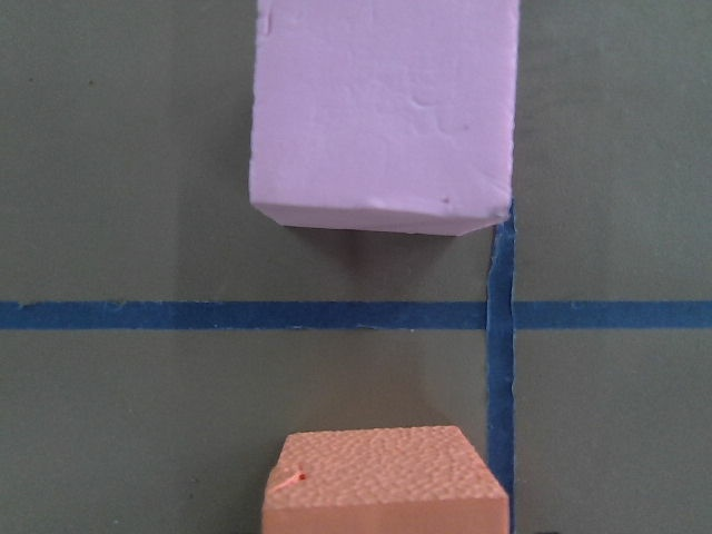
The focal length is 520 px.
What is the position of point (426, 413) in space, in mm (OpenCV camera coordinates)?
(25, 50, 180)

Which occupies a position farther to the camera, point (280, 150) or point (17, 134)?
point (17, 134)

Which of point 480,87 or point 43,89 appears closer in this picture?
point 480,87

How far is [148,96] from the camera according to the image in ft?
0.586

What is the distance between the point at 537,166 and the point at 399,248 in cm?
5.6

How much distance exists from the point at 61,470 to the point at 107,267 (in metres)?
0.072

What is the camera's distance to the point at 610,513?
0.593 ft

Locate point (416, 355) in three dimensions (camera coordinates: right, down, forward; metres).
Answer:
(0.021, 0.030, 0.180)

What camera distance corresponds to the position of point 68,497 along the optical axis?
0.583 feet

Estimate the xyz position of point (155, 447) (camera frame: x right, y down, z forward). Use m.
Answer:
(-0.069, 0.062, 0.178)

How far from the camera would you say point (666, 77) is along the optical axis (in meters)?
0.182

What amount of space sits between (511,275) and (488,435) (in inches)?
2.22

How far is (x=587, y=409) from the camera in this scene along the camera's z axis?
0.593 feet

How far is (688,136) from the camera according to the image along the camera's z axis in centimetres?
18.2

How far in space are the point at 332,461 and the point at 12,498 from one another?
0.118m

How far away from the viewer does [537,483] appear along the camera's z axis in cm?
18.0

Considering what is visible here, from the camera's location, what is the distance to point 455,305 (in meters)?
0.180

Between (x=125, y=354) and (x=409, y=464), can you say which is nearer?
(x=409, y=464)

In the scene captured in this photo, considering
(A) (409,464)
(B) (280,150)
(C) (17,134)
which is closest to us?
(B) (280,150)

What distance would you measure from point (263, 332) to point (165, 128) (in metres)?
0.078

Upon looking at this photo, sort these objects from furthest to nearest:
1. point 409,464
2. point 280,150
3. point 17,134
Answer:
point 17,134 > point 409,464 > point 280,150

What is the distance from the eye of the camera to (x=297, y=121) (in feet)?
0.397

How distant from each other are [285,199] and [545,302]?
0.348 feet
